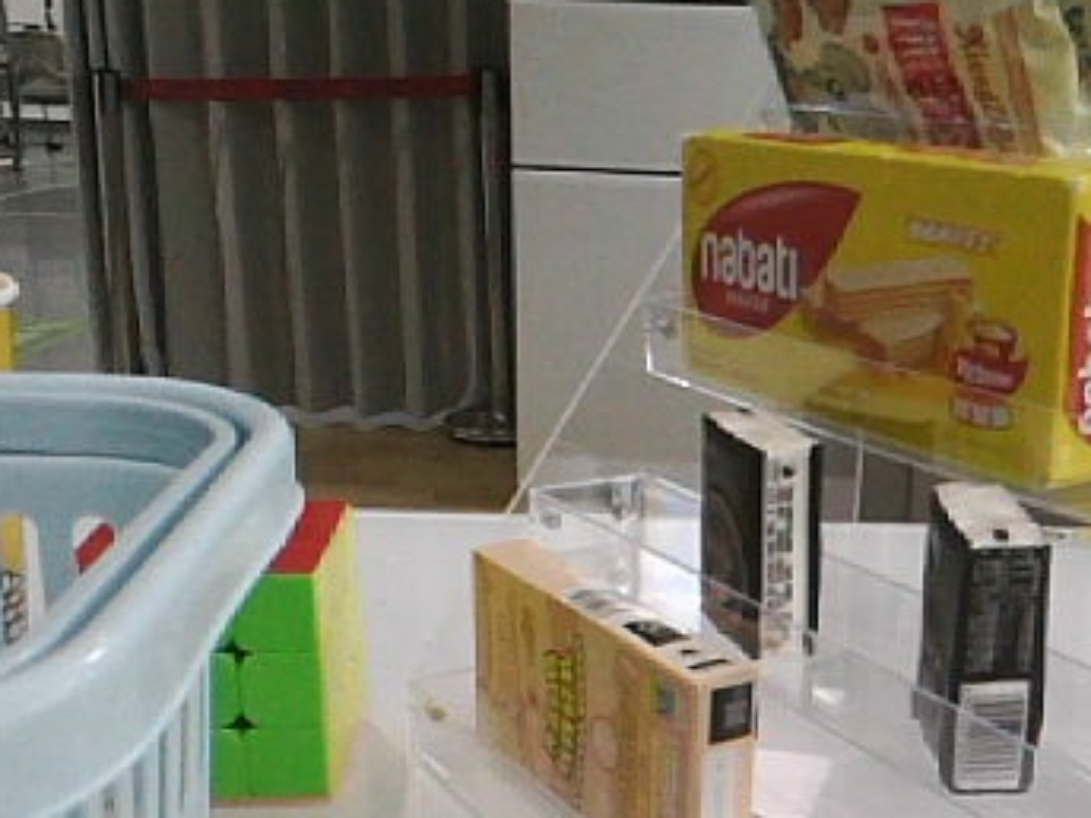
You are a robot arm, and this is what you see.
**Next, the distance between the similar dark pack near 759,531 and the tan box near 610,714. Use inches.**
3.1 in.

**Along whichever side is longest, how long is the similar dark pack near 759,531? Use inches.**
3.1 in.

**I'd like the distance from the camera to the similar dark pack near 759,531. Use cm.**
50.0 cm.

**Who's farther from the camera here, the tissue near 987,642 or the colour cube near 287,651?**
The colour cube.

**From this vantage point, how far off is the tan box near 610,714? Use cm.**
51.5 cm.

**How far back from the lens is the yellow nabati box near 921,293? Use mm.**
486 mm.

